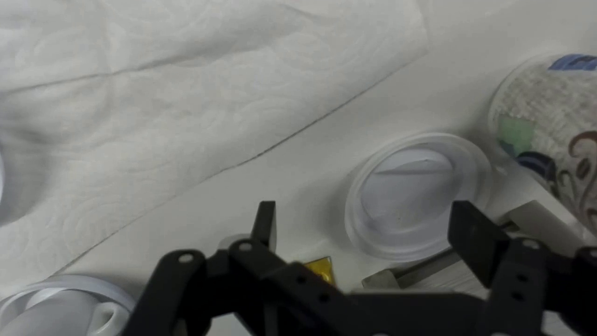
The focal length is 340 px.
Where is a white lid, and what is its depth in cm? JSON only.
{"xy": [427, 171], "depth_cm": 21.5}
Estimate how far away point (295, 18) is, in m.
0.155
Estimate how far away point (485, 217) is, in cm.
13.6
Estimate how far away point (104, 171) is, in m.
0.181
